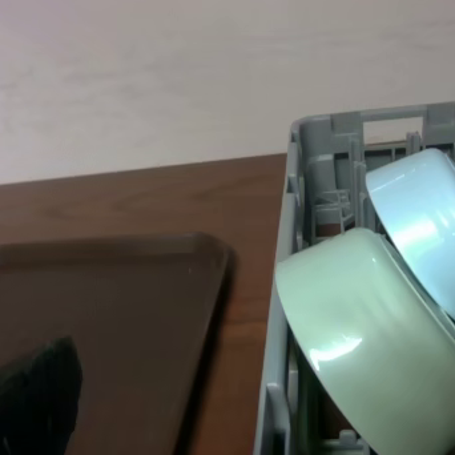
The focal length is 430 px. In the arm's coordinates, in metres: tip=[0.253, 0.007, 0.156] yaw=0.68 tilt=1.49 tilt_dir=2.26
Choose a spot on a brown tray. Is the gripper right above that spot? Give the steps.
Brown tray: at (120, 293)
Spot straight below the gripper: below the image
Gap right in the image ~ -0.174 m
Gap up in the image ~ 0.235 m
Image right, in the arm's axes = (cos(yaw), sin(yaw)) = (cos(0.68), sin(0.68)) = (0.778, 0.629)
Image up, in the arm's axes = (-sin(yaw), cos(yaw)) = (-0.629, 0.778)
Move = gap right * image right + gap up * image up = -0.174 * (0.778, 0.629) + 0.235 * (-0.629, 0.778) = (-0.283, 0.073) m
Goal = tip + move = (0.253, 0.007) + (-0.283, 0.073) = (-0.030, 0.080) m
Distance to move = sqrt((-0.283)**2 + 0.073**2) = 0.292 m
Lined up (within 0.02 m)? 0.292 >= 0.02, so no
